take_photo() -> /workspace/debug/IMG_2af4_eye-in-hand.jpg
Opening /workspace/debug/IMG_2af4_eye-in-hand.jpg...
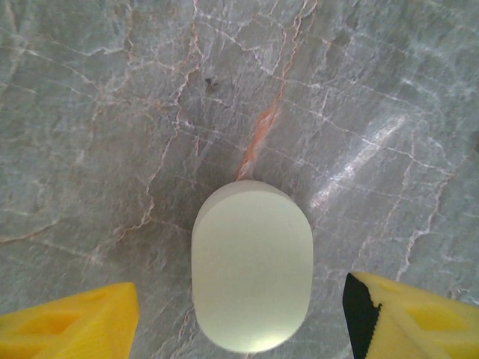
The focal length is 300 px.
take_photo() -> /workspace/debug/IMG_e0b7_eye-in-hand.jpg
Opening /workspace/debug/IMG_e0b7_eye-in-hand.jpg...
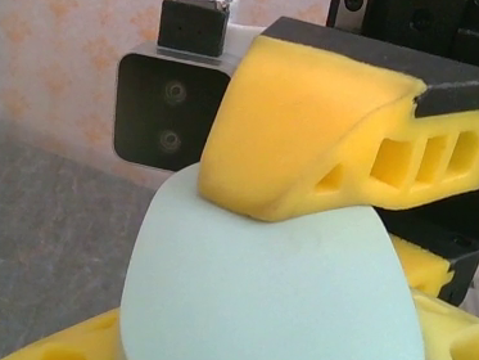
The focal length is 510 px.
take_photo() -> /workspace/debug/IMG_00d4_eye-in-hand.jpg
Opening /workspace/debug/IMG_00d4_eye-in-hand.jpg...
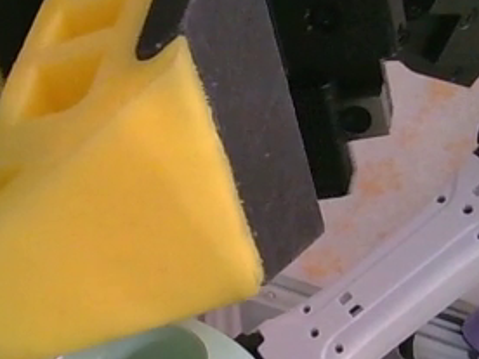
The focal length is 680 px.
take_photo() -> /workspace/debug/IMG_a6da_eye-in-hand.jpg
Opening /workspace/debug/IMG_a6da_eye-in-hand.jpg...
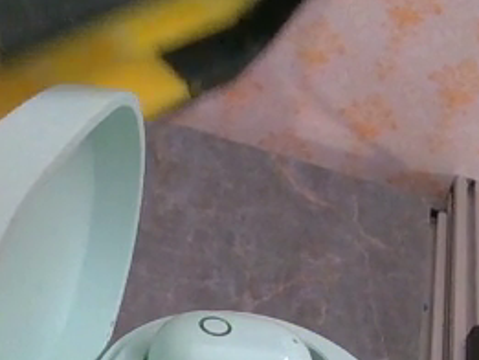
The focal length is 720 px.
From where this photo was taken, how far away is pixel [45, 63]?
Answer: 8.4 cm.
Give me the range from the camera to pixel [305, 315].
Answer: 55.5 cm.
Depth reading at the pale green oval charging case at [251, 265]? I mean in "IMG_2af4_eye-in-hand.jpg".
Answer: 9.5 cm.
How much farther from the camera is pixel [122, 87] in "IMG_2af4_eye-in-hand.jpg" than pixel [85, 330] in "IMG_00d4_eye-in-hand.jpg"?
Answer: 2.6 cm.
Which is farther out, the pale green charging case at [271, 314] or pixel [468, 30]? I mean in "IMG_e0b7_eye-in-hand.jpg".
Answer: Pixel [468, 30].
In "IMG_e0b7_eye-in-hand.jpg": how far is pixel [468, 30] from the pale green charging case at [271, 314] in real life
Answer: 9.9 cm.
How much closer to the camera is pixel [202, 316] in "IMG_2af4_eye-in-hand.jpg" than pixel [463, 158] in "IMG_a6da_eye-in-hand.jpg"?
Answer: 64.2 cm.
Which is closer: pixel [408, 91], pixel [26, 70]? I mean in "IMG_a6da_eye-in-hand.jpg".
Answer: Pixel [26, 70].
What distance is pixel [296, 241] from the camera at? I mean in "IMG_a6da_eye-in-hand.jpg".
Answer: 62.2 cm.
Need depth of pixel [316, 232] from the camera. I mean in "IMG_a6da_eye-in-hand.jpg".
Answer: 63.7 cm.
